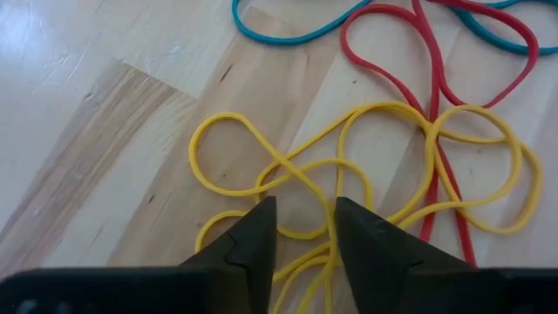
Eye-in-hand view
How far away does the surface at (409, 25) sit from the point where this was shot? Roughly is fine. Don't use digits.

Twelve centimetres

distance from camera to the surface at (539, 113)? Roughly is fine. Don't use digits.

Twelve centimetres

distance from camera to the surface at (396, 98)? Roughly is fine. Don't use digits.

Twelve centimetres

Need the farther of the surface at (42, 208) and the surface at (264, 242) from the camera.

The surface at (42, 208)

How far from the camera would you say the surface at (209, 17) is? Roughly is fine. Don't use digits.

Twelve centimetres

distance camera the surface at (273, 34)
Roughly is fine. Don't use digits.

Twelve centimetres

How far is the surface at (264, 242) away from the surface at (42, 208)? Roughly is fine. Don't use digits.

Ten centimetres

